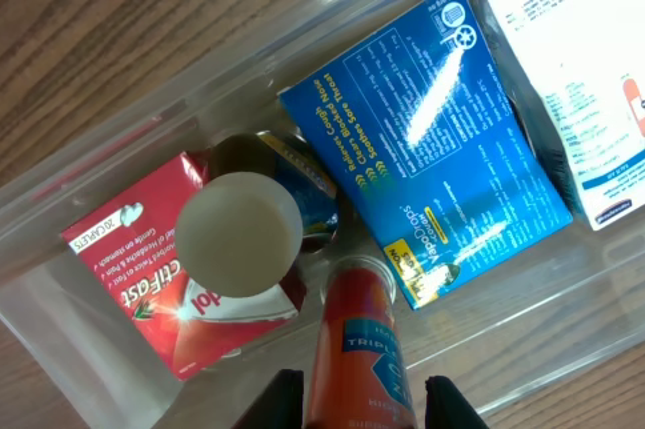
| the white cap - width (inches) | 1.2 |
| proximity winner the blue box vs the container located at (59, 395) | blue box |
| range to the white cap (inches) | 4.0 |
